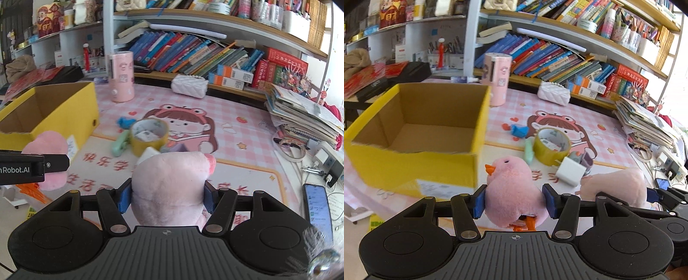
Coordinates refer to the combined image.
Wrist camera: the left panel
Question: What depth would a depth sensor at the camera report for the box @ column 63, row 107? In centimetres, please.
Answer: 24.2 centimetres.

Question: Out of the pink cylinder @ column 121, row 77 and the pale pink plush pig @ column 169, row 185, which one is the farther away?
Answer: The pink cylinder.

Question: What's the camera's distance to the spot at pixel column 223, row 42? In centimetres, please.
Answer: 56.3 centimetres.

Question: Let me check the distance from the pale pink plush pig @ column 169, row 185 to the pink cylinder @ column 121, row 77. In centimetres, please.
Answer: 44.2 centimetres.

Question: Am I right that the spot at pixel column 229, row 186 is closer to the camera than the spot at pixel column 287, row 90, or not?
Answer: Yes.

